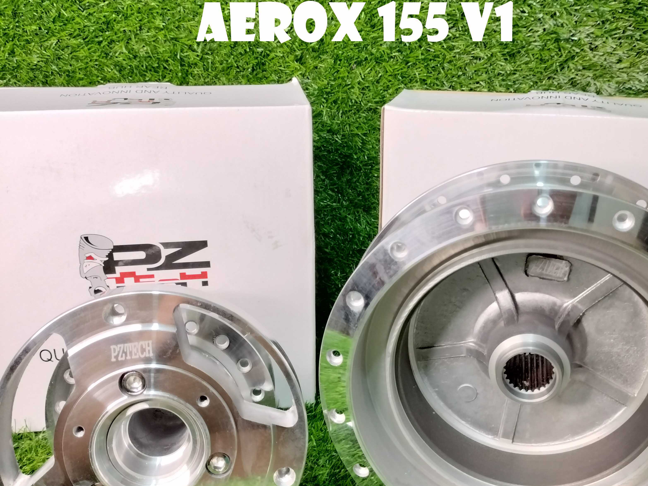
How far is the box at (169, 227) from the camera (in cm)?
51.4
